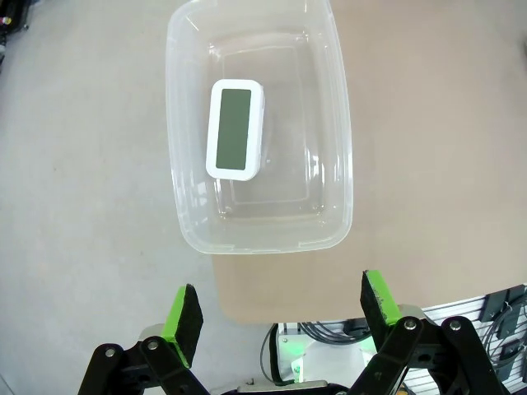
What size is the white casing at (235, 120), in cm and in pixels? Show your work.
Real span ~ 13.6 cm
Edge pixels: (231, 180), (239, 80)
Span in the image = sqrt((239 - 231)**2 + (180 - 80)**2) = 100 px
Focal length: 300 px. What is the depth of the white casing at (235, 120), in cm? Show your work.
Distance = focal length * real span / span in the image = 300 * 13.6 / 100 = 40.8 cm
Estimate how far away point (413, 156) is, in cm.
40.9
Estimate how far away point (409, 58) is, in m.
0.388
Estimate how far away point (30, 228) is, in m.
0.743
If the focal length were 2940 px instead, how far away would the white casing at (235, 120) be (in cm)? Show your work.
Distance = focal length * real span / span in the image = 2940 * 13.6 / 100 = 399.8 cm
